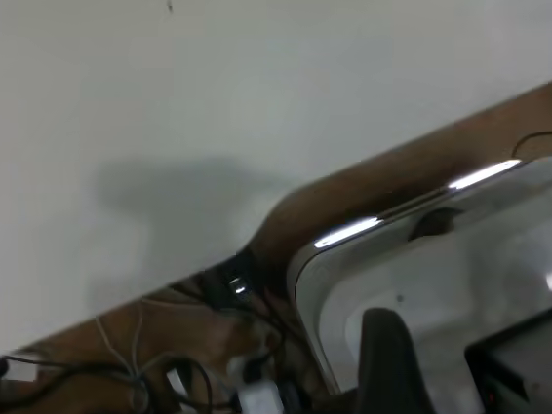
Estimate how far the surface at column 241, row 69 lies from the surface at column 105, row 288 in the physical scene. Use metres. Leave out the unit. 0.164
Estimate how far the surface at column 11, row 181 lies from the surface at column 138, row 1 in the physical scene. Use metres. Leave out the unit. 0.135
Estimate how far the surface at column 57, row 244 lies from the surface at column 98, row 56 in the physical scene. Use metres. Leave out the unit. 0.119
